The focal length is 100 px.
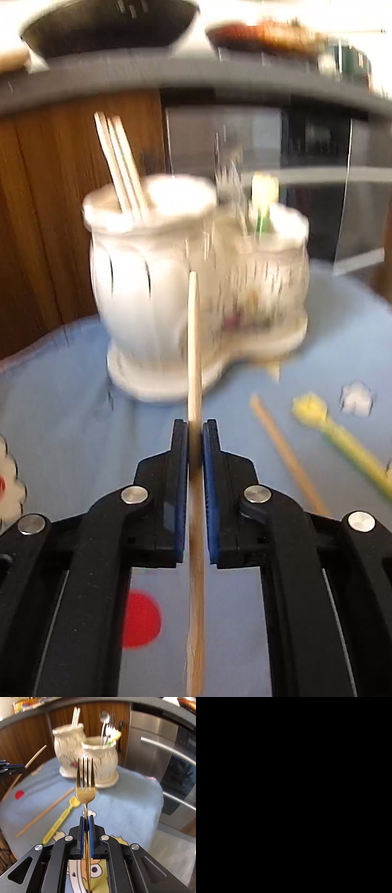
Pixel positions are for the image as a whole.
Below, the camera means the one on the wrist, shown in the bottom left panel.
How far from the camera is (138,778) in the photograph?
0.290m

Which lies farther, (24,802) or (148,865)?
(24,802)

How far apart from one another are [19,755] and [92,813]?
0.493m

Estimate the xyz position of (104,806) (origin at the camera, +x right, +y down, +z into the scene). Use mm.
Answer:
(14, 27, 225)

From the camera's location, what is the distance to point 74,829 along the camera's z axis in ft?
0.304

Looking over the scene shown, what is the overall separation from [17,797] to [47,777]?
0.127m

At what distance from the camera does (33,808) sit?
21.5cm

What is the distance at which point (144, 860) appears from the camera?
53 millimetres

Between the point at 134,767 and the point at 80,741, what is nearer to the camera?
the point at 80,741

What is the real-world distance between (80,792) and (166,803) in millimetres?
543

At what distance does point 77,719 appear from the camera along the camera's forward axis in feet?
0.688

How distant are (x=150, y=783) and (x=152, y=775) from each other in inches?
7.26

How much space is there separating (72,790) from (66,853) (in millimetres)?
210

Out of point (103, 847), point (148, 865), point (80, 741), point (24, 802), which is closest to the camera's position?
point (148, 865)

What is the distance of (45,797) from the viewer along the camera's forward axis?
0.790 ft

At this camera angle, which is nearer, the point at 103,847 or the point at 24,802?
the point at 103,847

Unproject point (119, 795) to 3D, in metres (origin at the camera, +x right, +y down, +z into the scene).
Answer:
(0.054, 0.002, 0.247)

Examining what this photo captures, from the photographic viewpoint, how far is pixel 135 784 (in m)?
0.272

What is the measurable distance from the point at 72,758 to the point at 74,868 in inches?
9.36

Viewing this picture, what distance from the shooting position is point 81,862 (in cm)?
14.4

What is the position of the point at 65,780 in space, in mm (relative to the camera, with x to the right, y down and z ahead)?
(-98, -45, 286)

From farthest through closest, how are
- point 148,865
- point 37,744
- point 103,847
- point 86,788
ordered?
point 37,744, point 86,788, point 103,847, point 148,865

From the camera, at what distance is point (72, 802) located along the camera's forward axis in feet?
0.757
